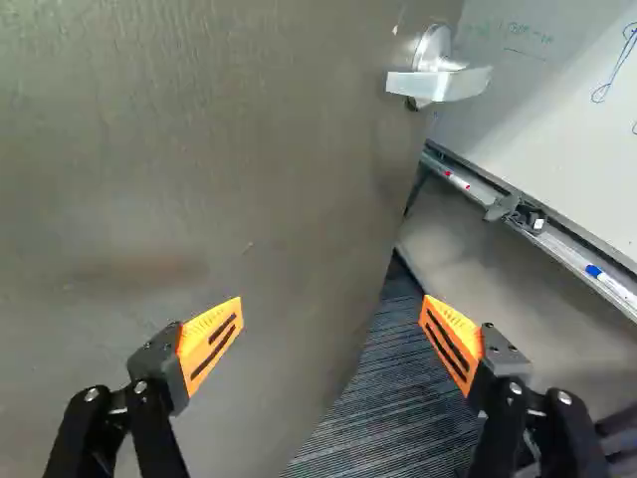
1. Is the carpet near x=389, y=407 farther from the camera than the whiteboard ledge near x=558, y=245, or is it the other way around?
the carpet
2. How far is the spot at x=514, y=325 beyond the spot at x=504, y=57 as seen from the camera?
~0.200 metres
3. Please determine how far apart the spot at x=504, y=57 and the spot at x=402, y=291 are.
~1.034 metres
4. If I'm looking through this camera, how far away is the spot at x=434, y=214?
~1.303 metres
5. Estimate how far from the lens the spot at x=181, y=398 is.
~0.115 metres
6. What is the depth value of the spot at x=527, y=325?
~0.833 metres
